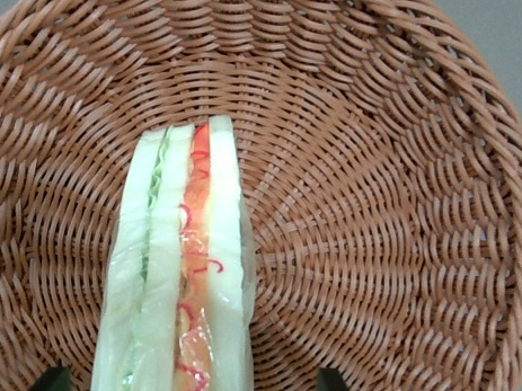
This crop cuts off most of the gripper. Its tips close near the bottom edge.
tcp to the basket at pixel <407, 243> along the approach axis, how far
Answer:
7.7 cm
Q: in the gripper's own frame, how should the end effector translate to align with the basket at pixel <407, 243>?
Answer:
right 10.8 cm / up 3.6 cm
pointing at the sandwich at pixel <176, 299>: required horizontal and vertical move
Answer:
left 0.5 cm / up 3.6 cm
